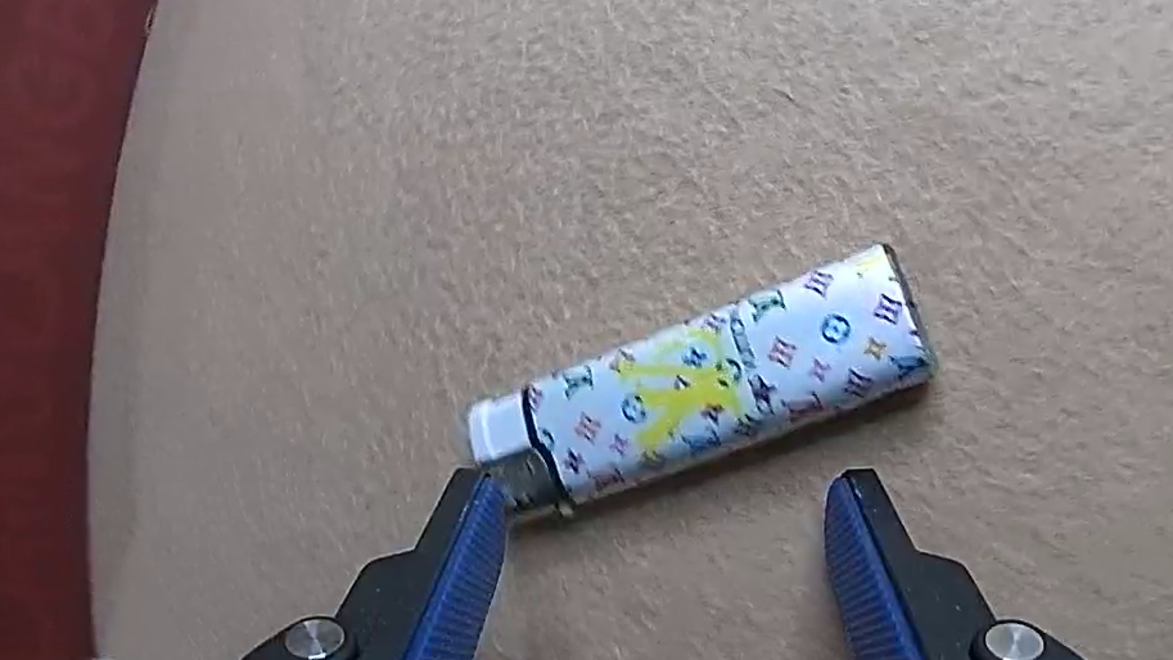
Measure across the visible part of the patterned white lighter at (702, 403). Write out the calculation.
True span ≈ 2.3 cm
Edges: (673, 327), (723, 458)
Span in pixels = √((723 - 673)² + (458 - 327)²) = 140 px
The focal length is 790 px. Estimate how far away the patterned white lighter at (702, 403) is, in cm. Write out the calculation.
Distance = focal length · true span / span in pixels = 790 · 2.3 / 140 = 13.0 cm
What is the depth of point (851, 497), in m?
0.11
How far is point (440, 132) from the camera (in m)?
0.17
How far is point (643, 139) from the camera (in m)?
0.15
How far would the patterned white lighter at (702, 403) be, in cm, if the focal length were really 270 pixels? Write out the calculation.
Distance = focal length · true span / span in pixels = 270 · 2.3 / 140 = 4.4 cm
